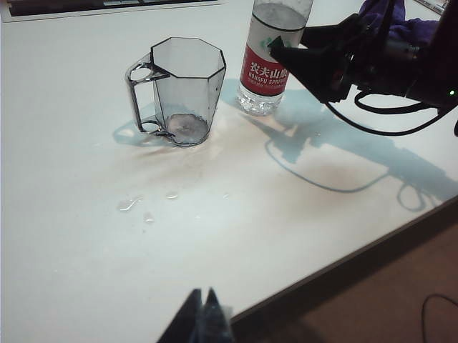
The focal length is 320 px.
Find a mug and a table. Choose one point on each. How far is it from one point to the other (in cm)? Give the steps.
Mug: pixel (186, 86), depth ≈ 33.2 cm
Table: pixel (215, 236), depth ≈ 33.1 cm
Offset in the image plane ≈ 15.6 cm
Depth offset = 33.2 − 33.1 = 0.1 cm
Distance = √(offset in the image plane² + depth offset²) = √(15.6² + 0.1²) = 15.6 cm
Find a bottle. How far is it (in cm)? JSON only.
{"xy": [263, 71], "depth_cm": 41.0}
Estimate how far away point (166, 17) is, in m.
0.60
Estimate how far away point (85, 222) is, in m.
0.32
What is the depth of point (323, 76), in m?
0.35
